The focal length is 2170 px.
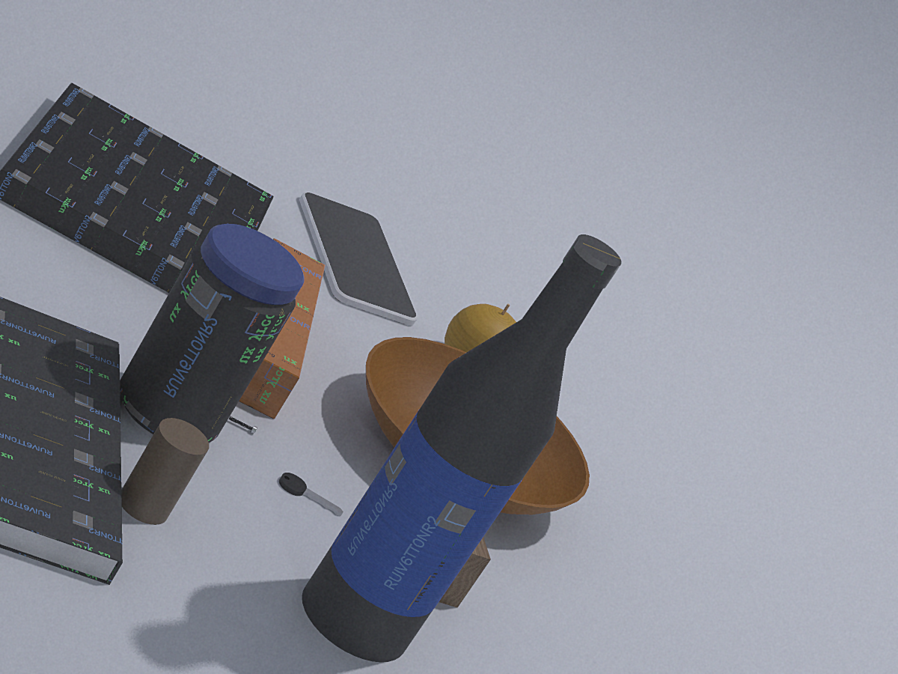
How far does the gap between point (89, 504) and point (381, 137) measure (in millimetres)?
832

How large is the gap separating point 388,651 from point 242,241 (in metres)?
0.28

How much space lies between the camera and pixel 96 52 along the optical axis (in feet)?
6.20

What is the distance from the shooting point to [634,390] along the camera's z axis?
190.2cm

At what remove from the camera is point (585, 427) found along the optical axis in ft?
5.88

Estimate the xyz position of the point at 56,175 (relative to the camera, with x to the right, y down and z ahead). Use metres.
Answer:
(-0.292, -0.120, 1.616)

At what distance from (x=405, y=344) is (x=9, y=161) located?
32.4 centimetres

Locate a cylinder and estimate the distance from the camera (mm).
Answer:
(164,471), 1337 mm

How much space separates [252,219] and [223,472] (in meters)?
0.33

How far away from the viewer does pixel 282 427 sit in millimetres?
1536

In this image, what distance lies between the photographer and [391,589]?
133.2cm

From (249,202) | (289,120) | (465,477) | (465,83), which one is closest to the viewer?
(465,477)

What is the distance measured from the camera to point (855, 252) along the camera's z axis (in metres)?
2.54

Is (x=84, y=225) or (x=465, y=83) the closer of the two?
(x=84, y=225)

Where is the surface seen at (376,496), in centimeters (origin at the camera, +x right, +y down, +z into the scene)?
(-4.4, 9.8, 133.0)

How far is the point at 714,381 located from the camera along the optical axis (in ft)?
6.60

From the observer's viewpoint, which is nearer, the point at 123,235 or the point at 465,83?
the point at 123,235

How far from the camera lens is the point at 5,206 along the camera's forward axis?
1.59m

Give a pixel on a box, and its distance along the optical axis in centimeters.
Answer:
[124,187], 165.7 centimeters
